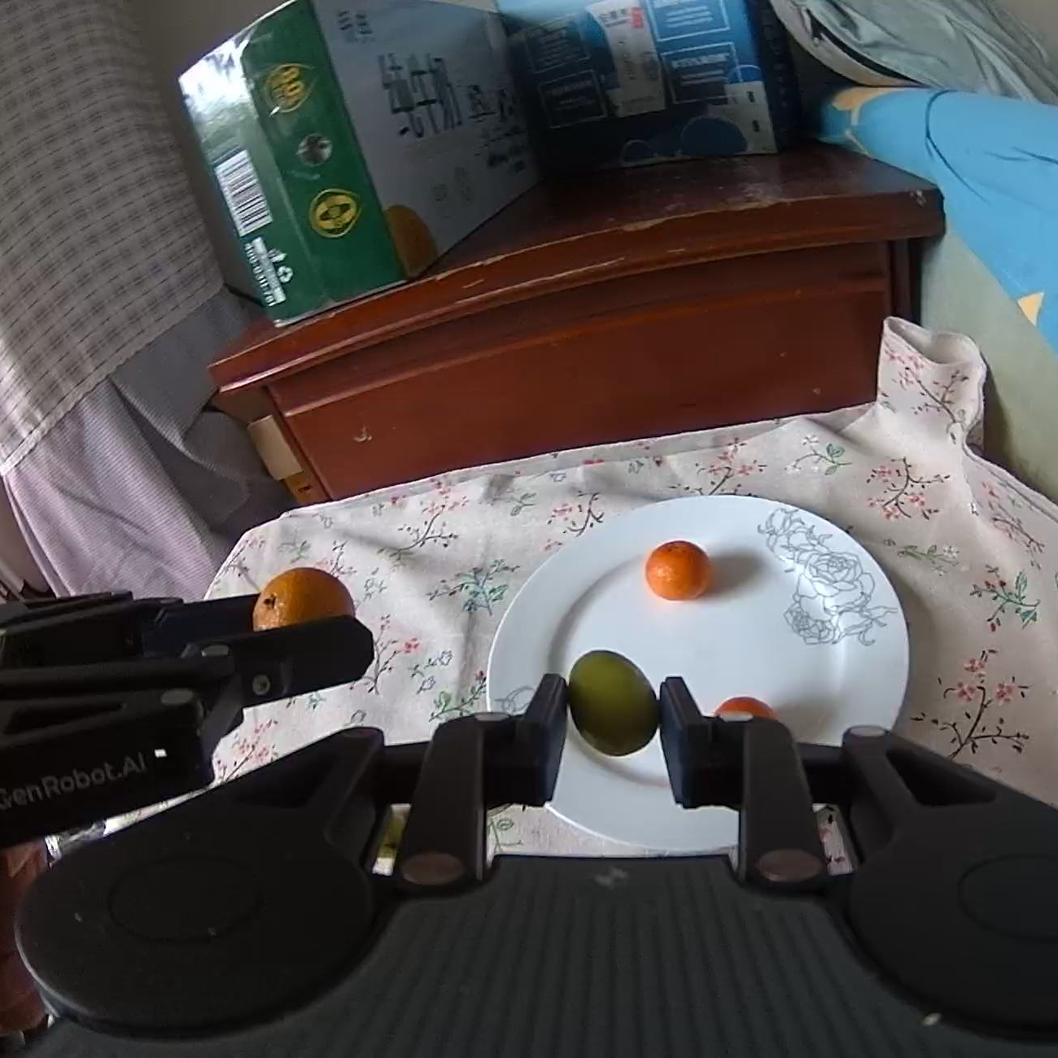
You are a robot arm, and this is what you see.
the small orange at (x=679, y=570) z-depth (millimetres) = 301
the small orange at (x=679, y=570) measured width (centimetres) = 3.3
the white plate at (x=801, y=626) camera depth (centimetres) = 28.6
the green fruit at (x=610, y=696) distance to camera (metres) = 0.132
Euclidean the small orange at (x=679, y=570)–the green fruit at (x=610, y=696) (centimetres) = 17.3
